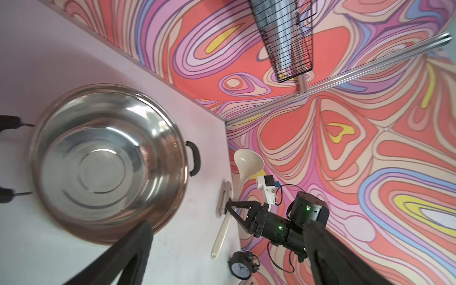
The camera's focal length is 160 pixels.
[request] 14 cm forward along the gripper axis — would that still leave it short of the round steel pot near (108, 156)? (yes/no)
[reply] Yes.
[request] How far left or right of the fingertips is the round steel pot? [centimeters]
[reply] left by 26.8
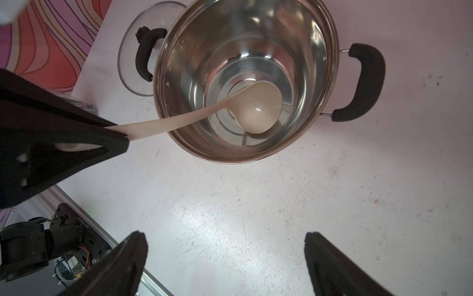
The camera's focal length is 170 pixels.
[request] 12 cm forward along the gripper axis — would that still leave it short of the spoon? (yes/no)
[reply] Yes.
[request] How far left or right of the fingertips is the spoon? [centimeters]
[reply] right by 4.3
